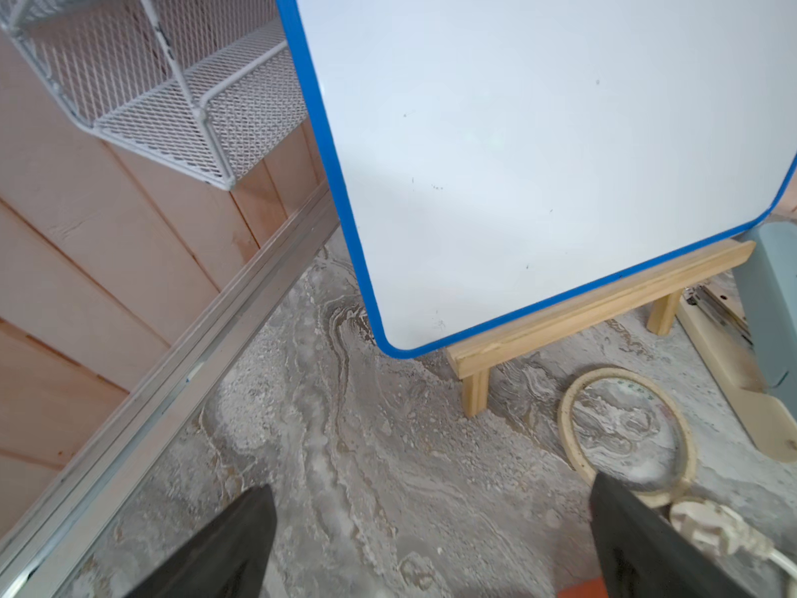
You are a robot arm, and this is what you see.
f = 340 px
With the gripper as reference, the blue-framed whiteboard at (x=556, y=155) sits to the right.
To be aimed dead at the blue-framed whiteboard at (x=556, y=155), I should move in my camera view up.
The straight-line distance between the gripper tips and the wooden easel at (x=603, y=305) is 161 millimetres.
For the fingertips to be even with the blue-framed whiteboard at (x=556, y=155), the arm must advance 111 millimetres.
